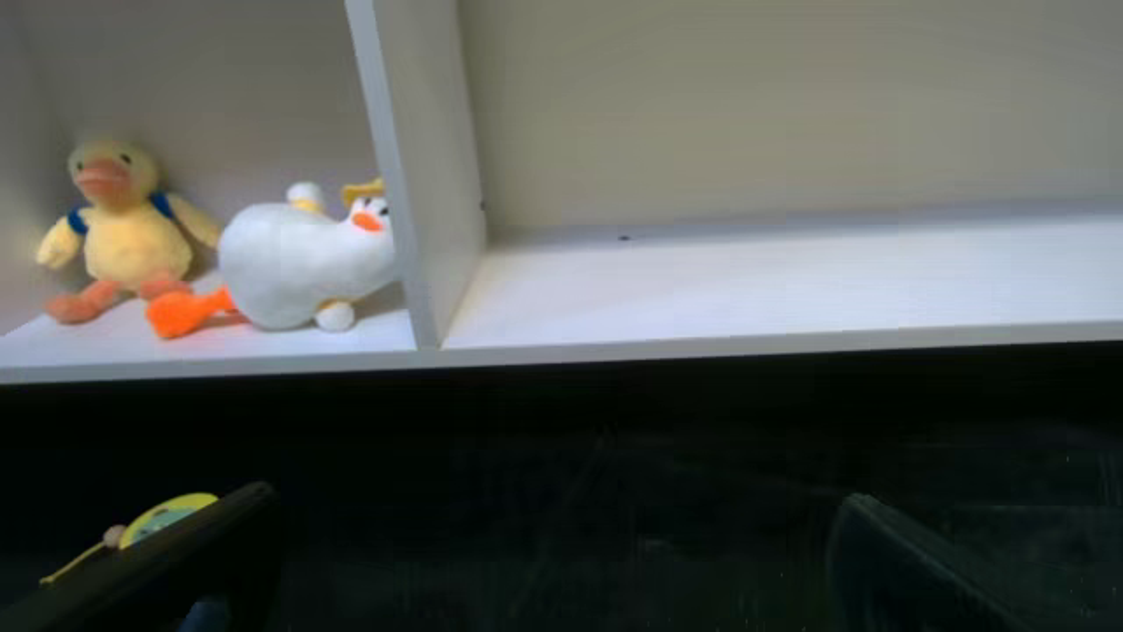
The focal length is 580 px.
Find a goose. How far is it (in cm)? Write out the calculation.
Position in the image: (300, 264)
Edges: (267, 204), (273, 329)
Size in pixels = sqrt((273 - 267)**2 + (329 - 204)**2) = 125 px
Actual size ~ 7.4 cm
Depth = focal length * actual size / size in pixels = 580 * 7.4 / 125 = 34.3 cm
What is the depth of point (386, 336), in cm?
33.5
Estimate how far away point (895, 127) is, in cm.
42.6
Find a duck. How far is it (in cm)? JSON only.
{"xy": [116, 229], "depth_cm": 40.3}
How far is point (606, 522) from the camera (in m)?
0.313
